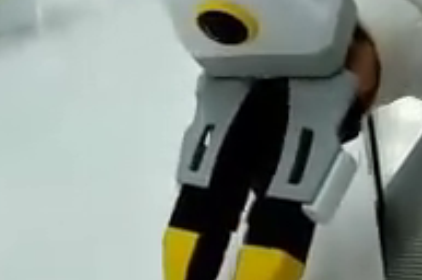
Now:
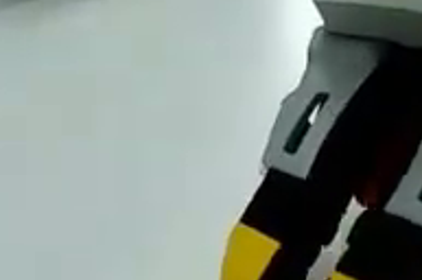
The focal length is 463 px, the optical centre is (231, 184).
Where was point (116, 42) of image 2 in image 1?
[36, 90]
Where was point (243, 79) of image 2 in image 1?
[132, 120]
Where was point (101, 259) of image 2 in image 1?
[14, 264]
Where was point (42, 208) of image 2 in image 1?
out of view
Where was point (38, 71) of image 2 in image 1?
out of view
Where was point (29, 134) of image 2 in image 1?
out of view
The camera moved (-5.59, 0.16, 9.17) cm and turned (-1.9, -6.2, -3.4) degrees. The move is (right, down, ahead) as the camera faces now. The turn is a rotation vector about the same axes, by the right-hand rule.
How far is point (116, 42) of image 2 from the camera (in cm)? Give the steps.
In image 1: (36, 90)
Lens distortion: too large to triangulate
Estimated depth ~ 45.6 cm
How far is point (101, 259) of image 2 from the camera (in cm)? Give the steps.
In image 1: (14, 264)
Lens distortion: too large to triangulate
Estimated depth ~ 20.2 cm
